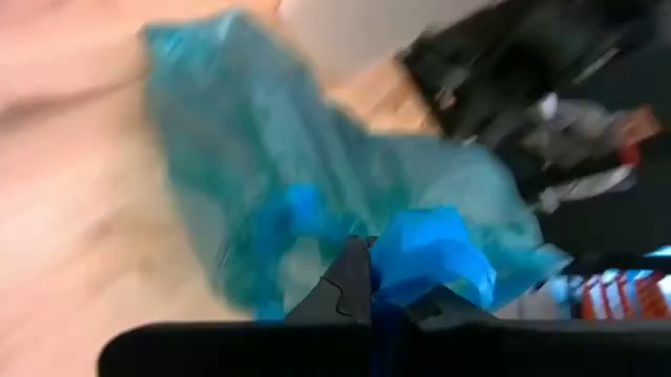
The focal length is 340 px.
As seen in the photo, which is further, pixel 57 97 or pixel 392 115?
pixel 392 115

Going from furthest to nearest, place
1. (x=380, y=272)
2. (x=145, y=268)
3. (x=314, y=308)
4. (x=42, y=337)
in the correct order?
(x=145, y=268) > (x=42, y=337) > (x=380, y=272) > (x=314, y=308)

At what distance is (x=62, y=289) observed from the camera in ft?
0.77

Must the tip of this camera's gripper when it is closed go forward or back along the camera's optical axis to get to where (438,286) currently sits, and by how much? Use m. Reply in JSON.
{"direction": "back", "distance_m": 0.039}

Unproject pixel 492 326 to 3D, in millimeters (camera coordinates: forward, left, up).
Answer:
(38, -17, -15)

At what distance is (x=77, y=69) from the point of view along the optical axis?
28.0 cm

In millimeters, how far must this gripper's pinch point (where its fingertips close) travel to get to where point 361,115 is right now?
502

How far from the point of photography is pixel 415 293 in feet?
0.22

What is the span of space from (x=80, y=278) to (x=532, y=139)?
0.37 m

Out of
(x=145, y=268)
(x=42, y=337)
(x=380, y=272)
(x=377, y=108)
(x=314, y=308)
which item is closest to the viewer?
(x=314, y=308)

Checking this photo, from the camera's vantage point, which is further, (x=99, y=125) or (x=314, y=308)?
(x=99, y=125)

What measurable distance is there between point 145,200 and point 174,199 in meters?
0.03

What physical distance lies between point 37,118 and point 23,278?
4.59 inches

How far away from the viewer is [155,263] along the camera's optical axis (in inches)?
11.12

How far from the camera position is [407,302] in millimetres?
66

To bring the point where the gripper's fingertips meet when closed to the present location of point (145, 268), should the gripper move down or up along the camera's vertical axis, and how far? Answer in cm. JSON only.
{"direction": "down", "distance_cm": 4.4}

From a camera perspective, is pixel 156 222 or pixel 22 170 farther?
pixel 156 222

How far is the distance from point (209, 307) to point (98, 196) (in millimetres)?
130

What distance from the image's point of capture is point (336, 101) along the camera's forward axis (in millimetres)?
543

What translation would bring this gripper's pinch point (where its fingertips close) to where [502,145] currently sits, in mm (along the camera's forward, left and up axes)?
(189, -135, 60)

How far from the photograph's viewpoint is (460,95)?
30.9 centimetres

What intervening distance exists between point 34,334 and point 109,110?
178mm

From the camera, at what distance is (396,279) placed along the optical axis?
74mm

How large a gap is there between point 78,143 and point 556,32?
14.87 inches

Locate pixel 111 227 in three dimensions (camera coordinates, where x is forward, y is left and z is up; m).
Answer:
(0.266, 0.179, -0.028)

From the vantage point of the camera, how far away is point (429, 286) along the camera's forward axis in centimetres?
7.0

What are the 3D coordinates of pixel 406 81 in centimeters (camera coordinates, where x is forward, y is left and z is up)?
(77.4, -15.4, 25.3)
